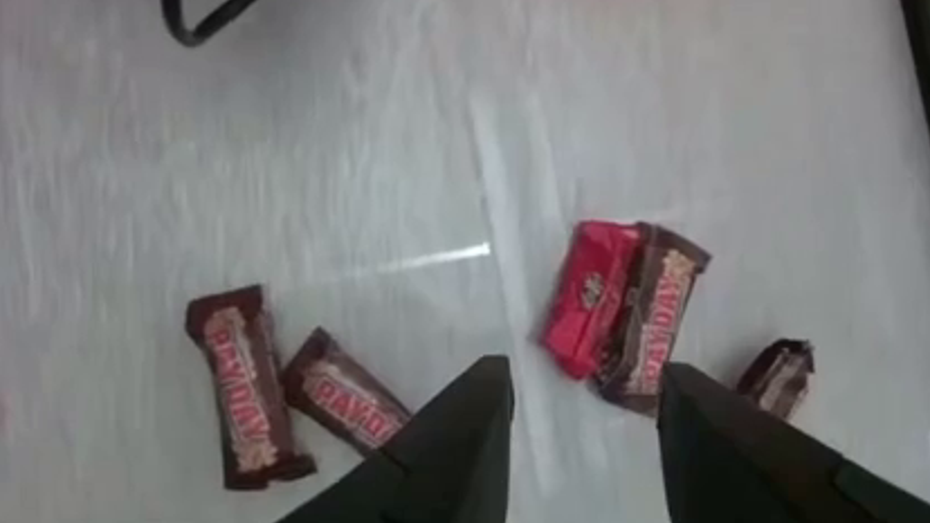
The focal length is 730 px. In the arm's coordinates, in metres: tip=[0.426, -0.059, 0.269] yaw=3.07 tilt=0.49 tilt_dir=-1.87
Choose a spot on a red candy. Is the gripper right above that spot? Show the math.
Red candy: at (605, 243)
Where the gripper would land: (479, 358)
Gap right in the image ≈ 0.064 m
Gap up in the image ≈ 0.059 m
Image right, in the arm's axes = (cos(yaw), sin(yaw)) = (cos(3.07), sin(3.07)) = (-0.997, 0.072)
Image up, in the arm's axes = (-sin(yaw), cos(yaw)) = (-0.072, -0.997)
Move = gap right × image right + gap up × image up = 0.064 × (-0.997, 0.072) + 0.059 × (-0.072, -0.997) = (-0.068, -0.054) m
New position = tip + move = (0.426, -0.059) + (-0.068, -0.054) = (0.358, -0.113) m
Length of the move = √((-0.068)² + (-0.054)²) = 0.087 m
Lined up (within 0.02 m)? 0.087 ≥ 0.02, so no
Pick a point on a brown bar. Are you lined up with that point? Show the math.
Brown bar: at (228, 317)
Where the gripper would land: (479, 358)
Gap right in the image ≈ -0.121 m
Gap up in the image ≈ 0.019 m
Image right, in the arm's axes = (cos(yaw), sin(yaw)) = (cos(3.07), sin(3.07)) = (-0.997, 0.072)
Image up, in the arm's axes = (-sin(yaw), cos(yaw)) = (-0.072, -0.997)
Move = gap right × image right + gap up × image up = -0.121 × (-0.997, 0.072) + 0.019 × (-0.072, -0.997) = (0.119, -0.028) m
New position = tip + move = (0.426, -0.059) + (0.119, -0.028) = (0.545, -0.087) m
Length of the move = √(0.119² + (-0.028)²) = 0.122 m
Lined up (within 0.02 m)? 0.122 ≥ 0.02, so no
